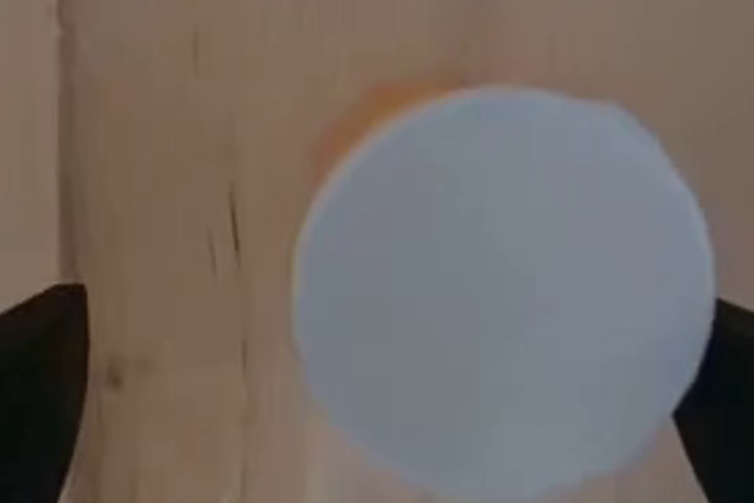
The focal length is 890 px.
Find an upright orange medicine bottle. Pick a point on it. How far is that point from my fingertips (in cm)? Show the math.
Where the fingertips would meet: pixel (393, 339), depth ~ 11.0 cm
Upright orange medicine bottle: pixel (506, 291), depth ~ 9.4 cm
Ahead = object depth - fingertip depth = 9.4 - 11.0 = -1.6 cm
Right of the fingertips ~ 1.1 cm
Down from the fingertips ~ -0.8 cm
Distance = sqrt(ahead**2 + right**2 + down**2) = sqrt((-1.6)**2 + 1.1**2 + (-0.8)**2) = 2.1 cm
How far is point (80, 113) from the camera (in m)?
0.156
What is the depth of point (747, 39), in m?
0.156
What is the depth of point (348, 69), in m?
0.156
